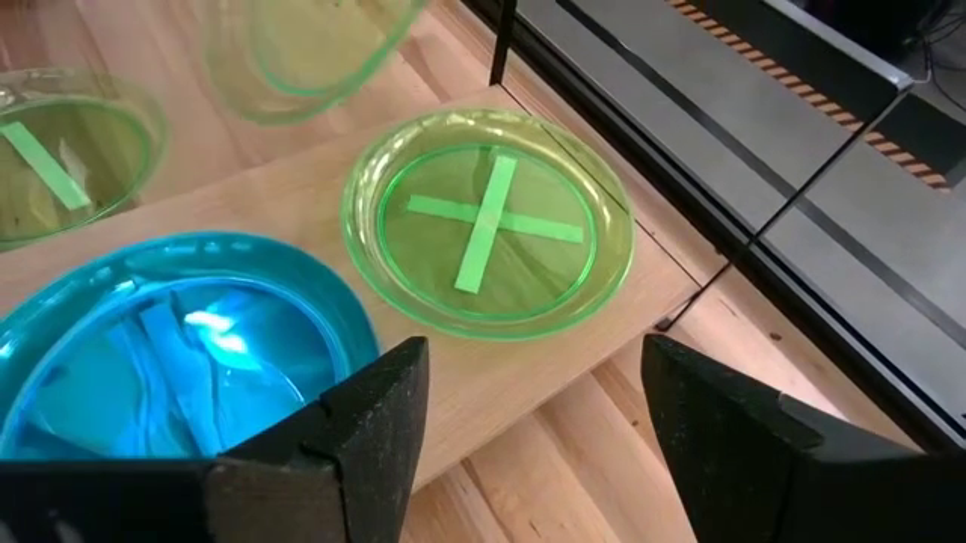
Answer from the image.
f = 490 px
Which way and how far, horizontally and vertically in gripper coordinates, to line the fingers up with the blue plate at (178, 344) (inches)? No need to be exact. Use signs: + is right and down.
(-6, 2)
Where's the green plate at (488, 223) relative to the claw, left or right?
left
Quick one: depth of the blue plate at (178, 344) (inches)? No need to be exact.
9
